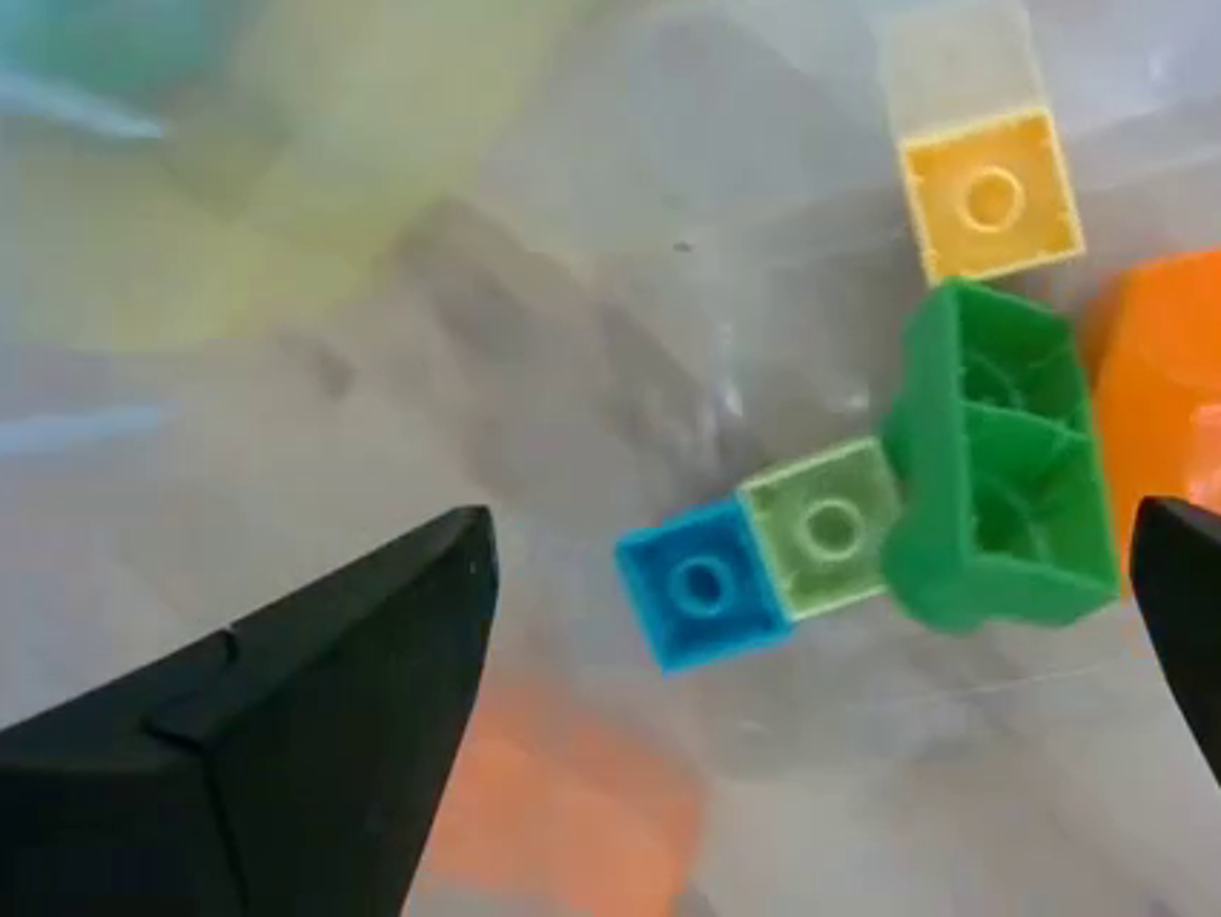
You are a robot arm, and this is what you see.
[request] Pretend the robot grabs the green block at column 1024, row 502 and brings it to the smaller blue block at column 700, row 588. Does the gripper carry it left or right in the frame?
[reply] Left
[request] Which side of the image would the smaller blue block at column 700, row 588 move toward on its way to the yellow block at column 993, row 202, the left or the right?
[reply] Right
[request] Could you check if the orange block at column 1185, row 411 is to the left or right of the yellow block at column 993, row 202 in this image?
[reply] Right
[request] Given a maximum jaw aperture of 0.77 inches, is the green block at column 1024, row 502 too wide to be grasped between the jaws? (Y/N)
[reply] Y
